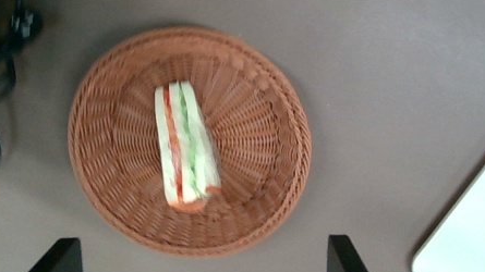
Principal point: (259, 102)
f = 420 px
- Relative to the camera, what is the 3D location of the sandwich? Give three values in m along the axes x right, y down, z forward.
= (-0.081, 0.048, 0.467)
